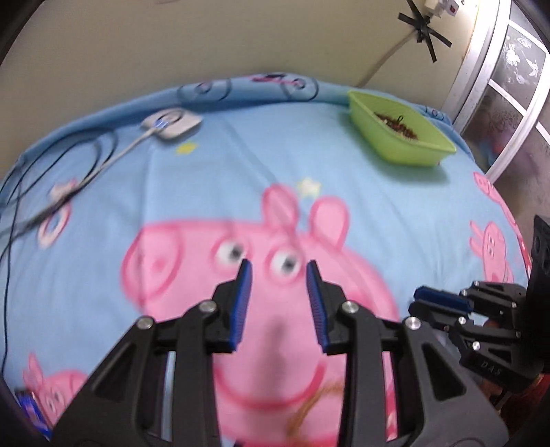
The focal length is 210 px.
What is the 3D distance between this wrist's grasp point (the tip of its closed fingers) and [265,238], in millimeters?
53

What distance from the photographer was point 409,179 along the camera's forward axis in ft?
0.849

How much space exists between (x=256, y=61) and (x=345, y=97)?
0.575 feet

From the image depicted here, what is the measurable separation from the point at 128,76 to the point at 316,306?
1.257ft

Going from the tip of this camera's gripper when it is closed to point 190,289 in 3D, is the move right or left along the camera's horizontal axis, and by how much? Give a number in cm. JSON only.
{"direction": "left", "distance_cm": 6.7}

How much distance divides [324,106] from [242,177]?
22.8 cm

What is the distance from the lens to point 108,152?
22.3 centimetres

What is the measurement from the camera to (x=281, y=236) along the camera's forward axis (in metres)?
0.183

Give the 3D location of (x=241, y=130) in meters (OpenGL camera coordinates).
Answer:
(-0.048, 0.119, -0.268)

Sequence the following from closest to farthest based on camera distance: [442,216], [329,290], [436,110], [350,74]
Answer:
1. [329,290]
2. [442,216]
3. [350,74]
4. [436,110]

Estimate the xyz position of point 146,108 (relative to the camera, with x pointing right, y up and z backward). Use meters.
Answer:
(-0.205, 0.172, -0.254)

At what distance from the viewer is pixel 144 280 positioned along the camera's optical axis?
142mm

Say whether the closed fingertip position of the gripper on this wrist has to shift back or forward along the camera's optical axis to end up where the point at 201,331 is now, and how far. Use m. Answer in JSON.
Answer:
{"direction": "back", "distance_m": 0.068}

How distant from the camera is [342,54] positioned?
0.300 metres

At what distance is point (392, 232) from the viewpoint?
0.200 metres

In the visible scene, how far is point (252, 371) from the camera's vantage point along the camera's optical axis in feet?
0.388

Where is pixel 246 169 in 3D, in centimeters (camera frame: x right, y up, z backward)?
(-3.4, 5.4, -22.6)

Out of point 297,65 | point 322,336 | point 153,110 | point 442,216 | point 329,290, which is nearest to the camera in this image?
point 322,336

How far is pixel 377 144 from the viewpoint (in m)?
0.272

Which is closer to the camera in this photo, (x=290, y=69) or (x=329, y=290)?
(x=329, y=290)

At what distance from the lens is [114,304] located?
125mm

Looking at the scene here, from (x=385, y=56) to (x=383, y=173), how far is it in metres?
0.306

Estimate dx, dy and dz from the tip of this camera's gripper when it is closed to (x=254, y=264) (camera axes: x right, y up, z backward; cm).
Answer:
(-1.8, -0.2, -3.5)

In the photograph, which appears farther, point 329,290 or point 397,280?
point 397,280

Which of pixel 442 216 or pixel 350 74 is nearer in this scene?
pixel 442 216

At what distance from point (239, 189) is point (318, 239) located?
9.1 centimetres
